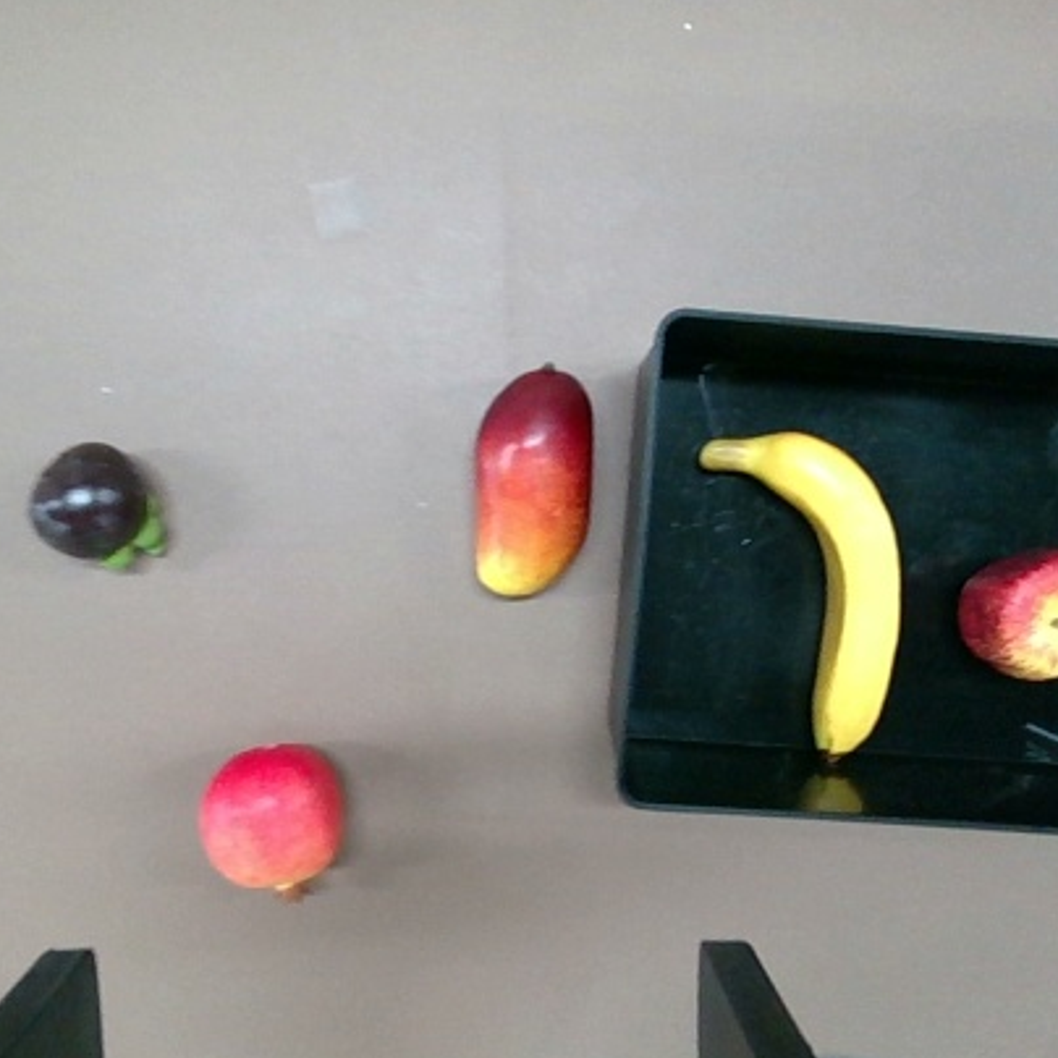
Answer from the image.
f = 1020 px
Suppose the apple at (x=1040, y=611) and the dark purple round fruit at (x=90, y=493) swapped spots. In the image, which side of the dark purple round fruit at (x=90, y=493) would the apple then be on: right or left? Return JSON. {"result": "left"}
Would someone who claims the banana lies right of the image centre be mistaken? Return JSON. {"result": "no"}
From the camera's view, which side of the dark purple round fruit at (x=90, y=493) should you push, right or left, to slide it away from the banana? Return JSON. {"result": "right"}
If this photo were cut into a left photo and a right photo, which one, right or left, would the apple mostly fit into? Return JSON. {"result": "right"}
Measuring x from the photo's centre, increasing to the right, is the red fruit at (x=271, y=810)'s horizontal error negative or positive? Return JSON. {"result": "negative"}
